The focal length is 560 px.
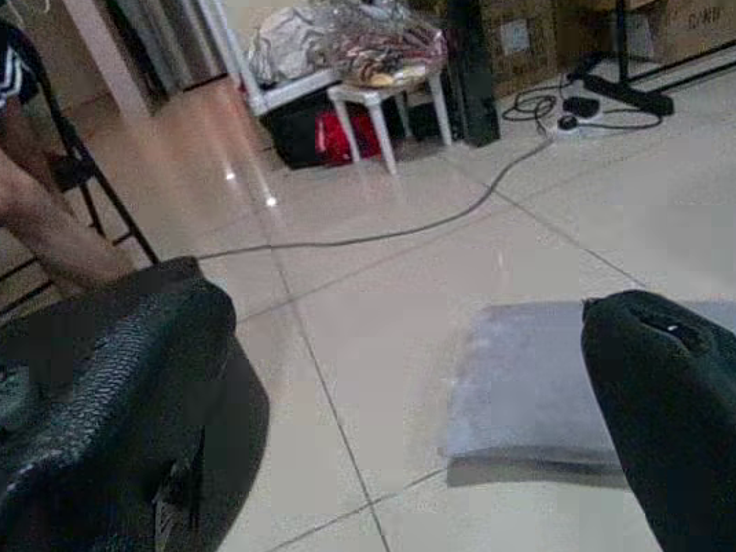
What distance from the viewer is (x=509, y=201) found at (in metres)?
1.344

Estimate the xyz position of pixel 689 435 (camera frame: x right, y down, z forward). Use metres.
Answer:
(0.044, 0.022, 0.077)

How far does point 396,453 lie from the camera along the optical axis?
0.856 meters

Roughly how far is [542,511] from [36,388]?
24.65 inches

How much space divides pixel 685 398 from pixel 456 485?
2.521 feet

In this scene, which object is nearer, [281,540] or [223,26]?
[281,540]

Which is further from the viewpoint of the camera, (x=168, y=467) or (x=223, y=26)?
(x=223, y=26)

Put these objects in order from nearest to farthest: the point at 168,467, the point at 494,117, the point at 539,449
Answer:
1. the point at 168,467
2. the point at 539,449
3. the point at 494,117

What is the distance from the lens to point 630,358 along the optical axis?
82 mm

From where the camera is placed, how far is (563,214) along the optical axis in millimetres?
1241

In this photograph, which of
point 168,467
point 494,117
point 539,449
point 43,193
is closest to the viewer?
point 168,467

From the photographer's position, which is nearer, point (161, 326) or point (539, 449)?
point (161, 326)

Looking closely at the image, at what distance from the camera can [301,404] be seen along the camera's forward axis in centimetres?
99.6

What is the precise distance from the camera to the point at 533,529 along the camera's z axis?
2.311ft

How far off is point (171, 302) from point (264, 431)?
0.919 meters

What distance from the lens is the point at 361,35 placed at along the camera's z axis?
4.874 ft

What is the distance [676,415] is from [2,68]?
1.178 meters

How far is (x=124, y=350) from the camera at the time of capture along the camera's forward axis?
0.229 feet

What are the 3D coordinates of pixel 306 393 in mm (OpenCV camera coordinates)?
(-110, 210, 1016)

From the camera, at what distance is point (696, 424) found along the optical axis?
0.244 ft

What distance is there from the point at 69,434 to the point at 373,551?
2.503ft

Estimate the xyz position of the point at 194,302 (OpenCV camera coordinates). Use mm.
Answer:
(-26, 4, 86)

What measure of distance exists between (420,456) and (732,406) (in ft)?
2.665
